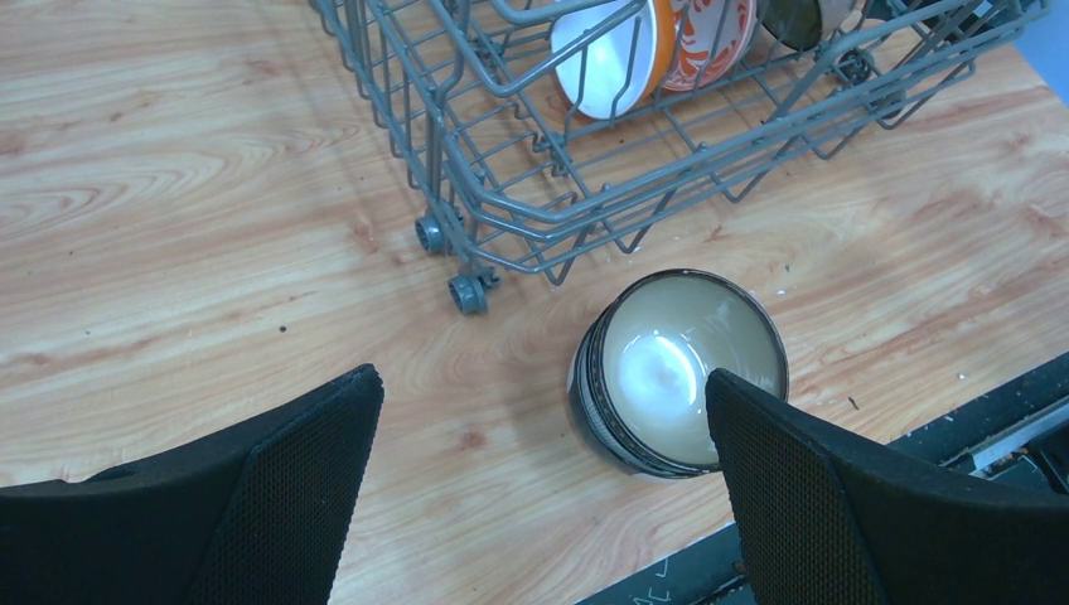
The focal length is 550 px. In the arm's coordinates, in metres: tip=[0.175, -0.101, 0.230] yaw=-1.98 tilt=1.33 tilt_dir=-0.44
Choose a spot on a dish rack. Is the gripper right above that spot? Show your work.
Dish rack: pixel (547, 183)
Going straight down, the gripper lands at: (487, 485)
Gap right in the picture ≈ 0.032 m
Gap up in the picture ≈ 0.237 m
Picture right, in the arm's axes = (cos(yaw), sin(yaw)) = (cos(-1.98), sin(-1.98)) = (-0.398, -0.917)
Picture up, in the arm's axes = (-sin(yaw), cos(yaw)) = (0.917, -0.398)
Move = gap right × picture right + gap up × picture up = 0.032 × (-0.398, -0.917) + 0.237 × (0.917, -0.398) = (0.205, -0.124) m
New position = tip + move = (0.175, -0.101) + (0.205, -0.124) = (0.380, -0.225) m
Distance to move = √(0.205² + (-0.124)²) = 0.240 m
Lined up (within 0.02 m)? 0.240 ≥ 0.02, so no
